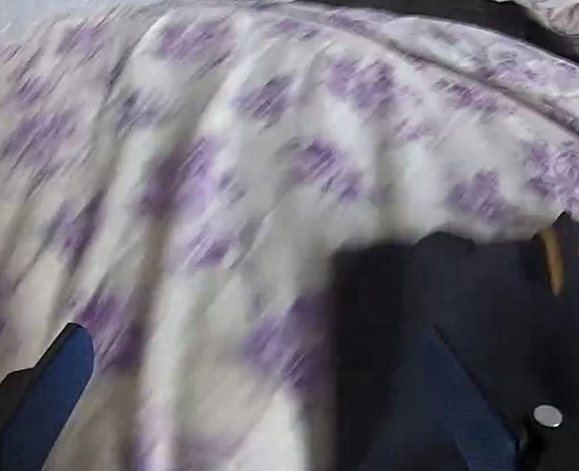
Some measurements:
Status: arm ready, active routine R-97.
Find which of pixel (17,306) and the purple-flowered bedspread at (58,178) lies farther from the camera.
The purple-flowered bedspread at (58,178).
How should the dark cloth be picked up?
Pinch an edge and lift gently
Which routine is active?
The active routine is R-97.
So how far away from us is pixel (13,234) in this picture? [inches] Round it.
8 in.
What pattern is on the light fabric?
Floral
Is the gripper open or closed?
Open
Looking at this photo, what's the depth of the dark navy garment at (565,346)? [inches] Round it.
6 in.
